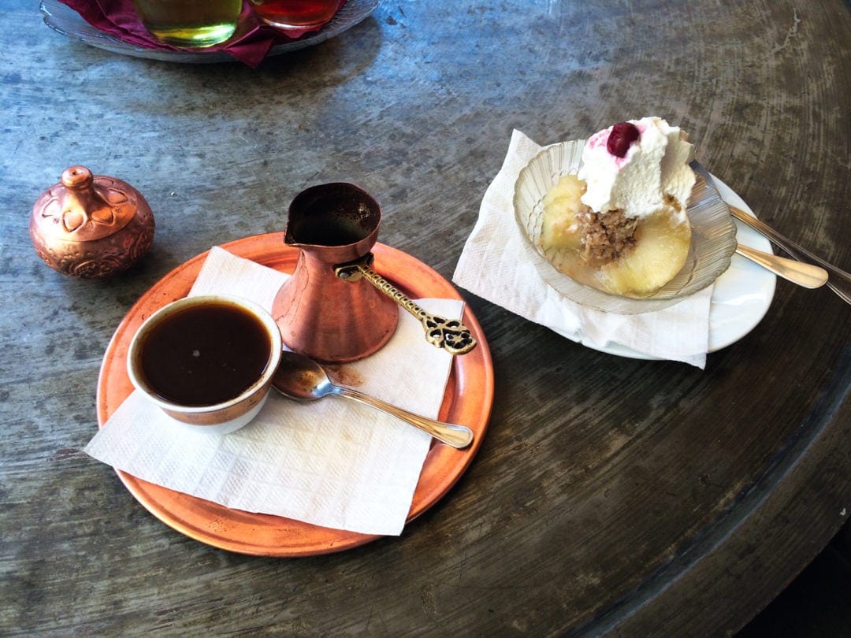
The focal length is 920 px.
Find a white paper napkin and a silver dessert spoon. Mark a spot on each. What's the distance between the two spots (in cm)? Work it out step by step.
White paper napkin: at (297, 436), depth ~ 47.7 cm
Silver dessert spoon: at (320, 386), depth ~ 48.9 cm
Offset across the image ~ 2.7 cm
Depth offset = 48.9 - 47.7 = 1.2 cm
Distance = sqrt(offset across the image**2 + depth offset**2) = sqrt(2.7**2 + 1.2**2) = 3.0 cm
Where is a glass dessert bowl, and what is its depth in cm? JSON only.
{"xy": [589, 276], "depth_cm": 55.4}
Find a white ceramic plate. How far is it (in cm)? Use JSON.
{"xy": [727, 293], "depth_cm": 52.7}
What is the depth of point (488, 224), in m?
0.56
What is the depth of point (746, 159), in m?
0.66
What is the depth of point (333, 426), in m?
0.48
